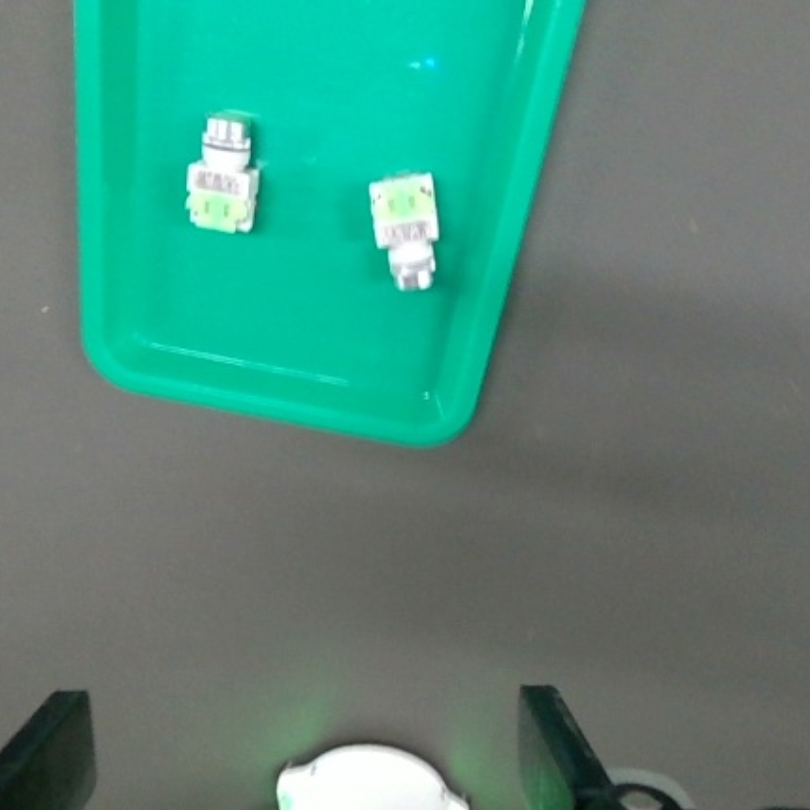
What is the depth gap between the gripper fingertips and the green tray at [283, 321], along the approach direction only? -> 14in
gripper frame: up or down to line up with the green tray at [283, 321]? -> up
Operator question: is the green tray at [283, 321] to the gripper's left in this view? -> yes
